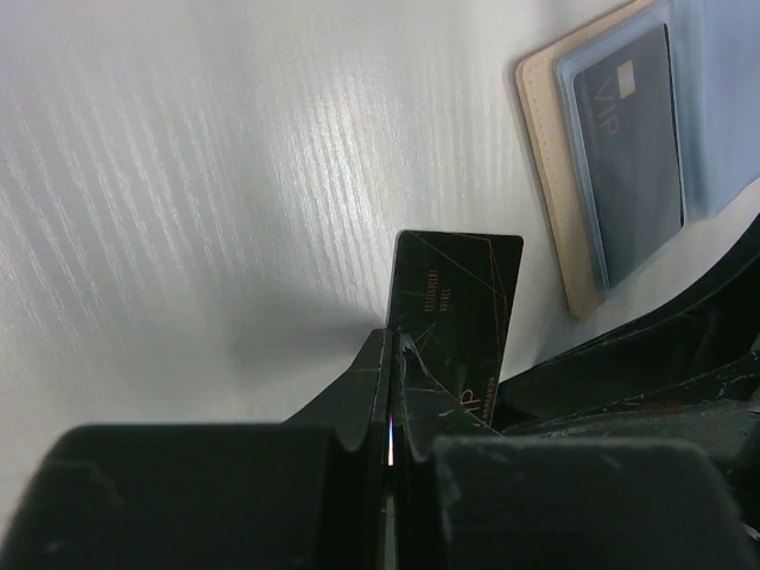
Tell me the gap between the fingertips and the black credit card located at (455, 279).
It's 0.033 m.

